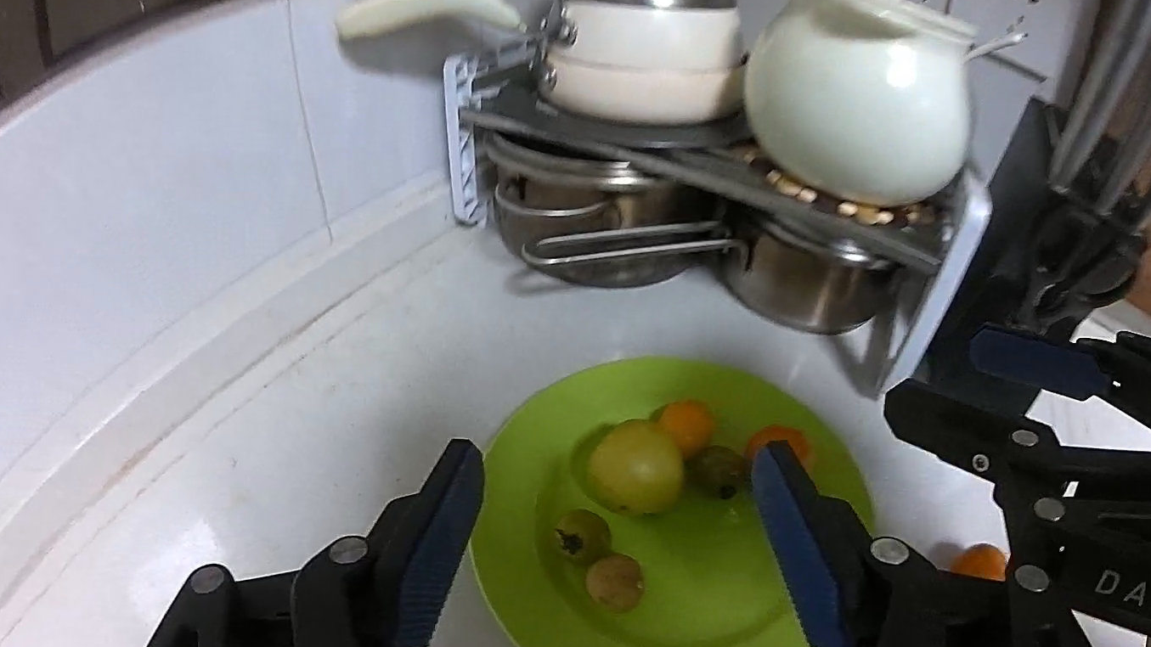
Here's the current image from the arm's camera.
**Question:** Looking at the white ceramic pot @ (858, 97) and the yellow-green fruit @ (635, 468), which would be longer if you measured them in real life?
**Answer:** white ceramic pot

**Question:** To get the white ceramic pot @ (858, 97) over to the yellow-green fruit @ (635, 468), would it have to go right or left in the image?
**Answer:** left

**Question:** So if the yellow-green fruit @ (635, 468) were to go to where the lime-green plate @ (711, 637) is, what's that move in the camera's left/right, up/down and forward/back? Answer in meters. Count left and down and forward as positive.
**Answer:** (-0.036, 0.081, -0.031)

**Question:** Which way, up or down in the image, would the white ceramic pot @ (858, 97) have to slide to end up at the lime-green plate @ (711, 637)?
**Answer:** down

